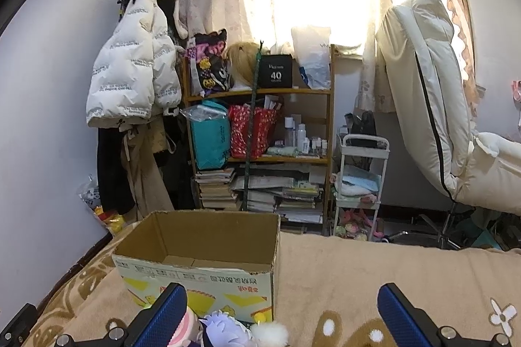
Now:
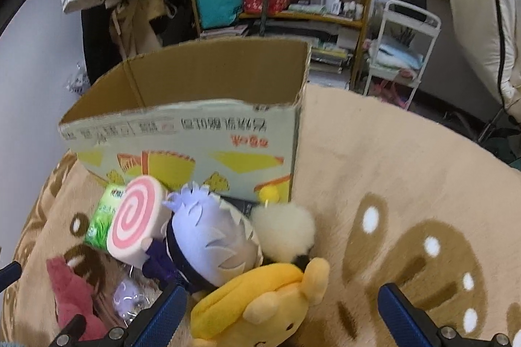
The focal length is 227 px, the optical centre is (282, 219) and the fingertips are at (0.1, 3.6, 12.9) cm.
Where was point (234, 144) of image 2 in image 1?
[239, 290]
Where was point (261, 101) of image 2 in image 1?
[253, 270]
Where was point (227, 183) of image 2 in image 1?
[234, 311]
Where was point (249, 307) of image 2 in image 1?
out of view
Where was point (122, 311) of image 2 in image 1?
out of view
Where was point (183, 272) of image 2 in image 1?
out of view
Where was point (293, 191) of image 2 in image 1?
[275, 315]
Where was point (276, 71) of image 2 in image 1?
[259, 235]
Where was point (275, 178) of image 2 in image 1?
[262, 308]
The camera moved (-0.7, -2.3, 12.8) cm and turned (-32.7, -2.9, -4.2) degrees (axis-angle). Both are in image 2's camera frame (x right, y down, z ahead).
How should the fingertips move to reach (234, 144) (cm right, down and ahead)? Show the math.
Same point in image 1: (239, 290)
Lens distortion: small
Without the rotation = (239, 290) rotated by (32.7, 2.9, 4.2) degrees = (251, 154)
Parallax in x = 251 − 234 = 17 px
Pixels from centre = 251 − 282 = -31 px
Depth = (focal length × move right − pixels from centre × move ahead) ÷ parallax = (227 × (-0.7) − (-31) × 12.8) ÷ 17 = (-158.9 − (-396.8)) ÷ 17 = 237.9 ÷ 17 = 14.0 cm
Right of the camera ≈ -3.2 cm
Down from the camera ≈ -4.9 cm
Offset = (right, down, depth) − fingertips = (-3.2, -4.9, 14.0) − (0.1, 3.6, 12.9) = (-3.3, -8.5, 1.1) cm
Would closing now pinch that exact spot? no
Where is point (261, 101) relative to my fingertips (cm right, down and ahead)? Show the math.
Same point in image 1: (253, 270)
Lens distortion: too large to triangulate
Depth by eye ≈ 25.1 cm
Right of the camera ≈ -2.6 cm
Down from the camera ≈ -14.6 cm
Offset = (right, down, depth) − fingertips = (-2.6, -14.6, 25.1) − (0.1, 3.6, 12.9) = (-2.7, -18.2, 12.2) cm
Would closing now pinch that exact spot? no
